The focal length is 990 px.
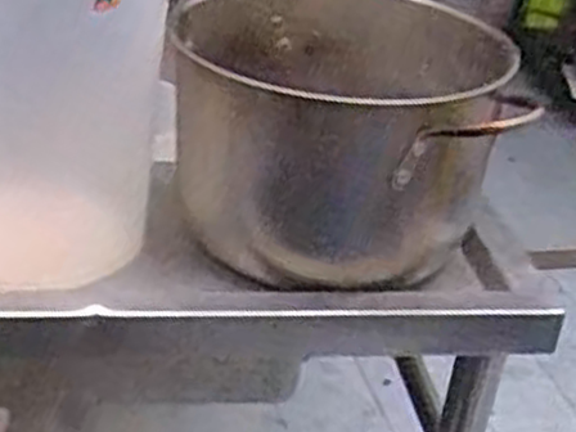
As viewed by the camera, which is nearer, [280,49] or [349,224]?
[349,224]

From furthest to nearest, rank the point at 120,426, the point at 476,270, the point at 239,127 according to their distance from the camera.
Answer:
the point at 120,426, the point at 476,270, the point at 239,127

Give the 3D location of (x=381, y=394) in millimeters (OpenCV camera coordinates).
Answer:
(186, 354, 1959)

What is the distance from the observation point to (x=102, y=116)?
720 millimetres

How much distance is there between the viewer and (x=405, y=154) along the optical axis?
64.4cm

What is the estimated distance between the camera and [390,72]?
0.85m

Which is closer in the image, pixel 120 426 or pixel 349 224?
pixel 349 224

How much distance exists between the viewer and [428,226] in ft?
2.53

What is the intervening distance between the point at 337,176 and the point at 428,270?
0.11 metres

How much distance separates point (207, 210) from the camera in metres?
0.75

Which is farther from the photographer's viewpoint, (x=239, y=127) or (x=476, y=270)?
(x=476, y=270)

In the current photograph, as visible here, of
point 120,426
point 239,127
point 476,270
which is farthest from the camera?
point 120,426

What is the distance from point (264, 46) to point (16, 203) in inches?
10.42

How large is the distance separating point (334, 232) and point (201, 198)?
4.26 inches

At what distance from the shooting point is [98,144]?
0.73 metres

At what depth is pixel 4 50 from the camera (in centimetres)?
66.9

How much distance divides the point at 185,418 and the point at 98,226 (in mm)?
1125

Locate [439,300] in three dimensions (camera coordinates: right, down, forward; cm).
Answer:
(10.8, 6.0, 70.3)

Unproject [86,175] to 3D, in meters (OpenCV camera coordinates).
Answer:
(-0.150, -0.030, 0.746)

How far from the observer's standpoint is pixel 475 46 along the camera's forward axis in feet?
2.63

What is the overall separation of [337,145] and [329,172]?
0.091 ft

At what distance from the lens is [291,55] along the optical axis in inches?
34.36

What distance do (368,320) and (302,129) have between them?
0.466ft
